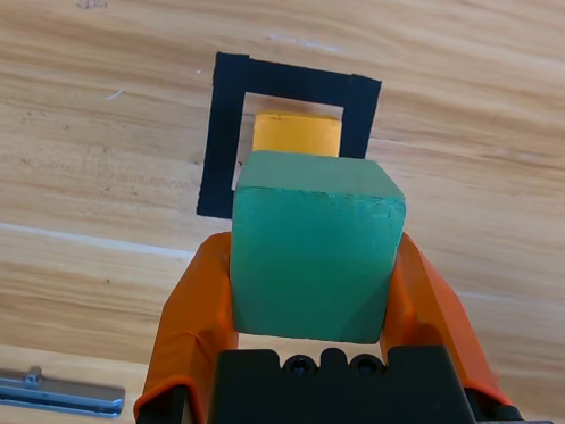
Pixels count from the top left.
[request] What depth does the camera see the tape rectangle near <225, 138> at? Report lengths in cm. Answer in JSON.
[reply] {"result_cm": 28.5}
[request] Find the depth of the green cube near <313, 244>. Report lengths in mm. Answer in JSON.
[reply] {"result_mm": 110}
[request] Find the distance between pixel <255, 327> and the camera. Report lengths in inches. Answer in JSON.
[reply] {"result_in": 4.7}
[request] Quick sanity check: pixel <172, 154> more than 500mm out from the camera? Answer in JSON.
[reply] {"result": false}
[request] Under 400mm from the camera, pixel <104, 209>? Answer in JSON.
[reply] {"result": true}
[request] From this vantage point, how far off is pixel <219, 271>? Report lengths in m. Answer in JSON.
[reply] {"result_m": 0.116}
